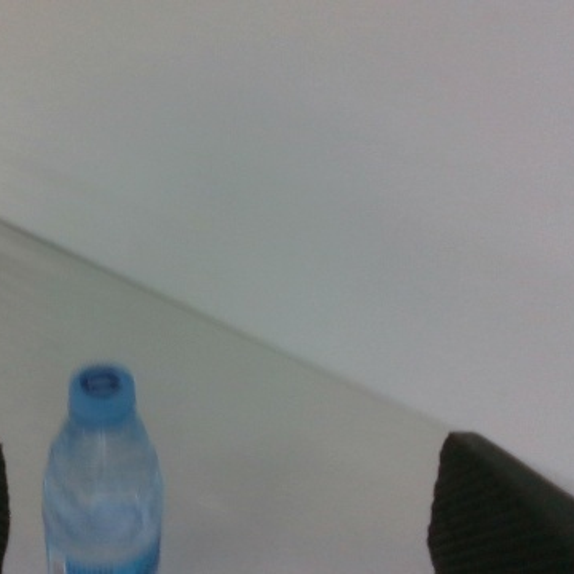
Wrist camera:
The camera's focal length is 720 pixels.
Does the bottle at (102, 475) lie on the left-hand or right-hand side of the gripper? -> left
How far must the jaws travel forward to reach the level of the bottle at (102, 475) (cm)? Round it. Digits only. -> 20
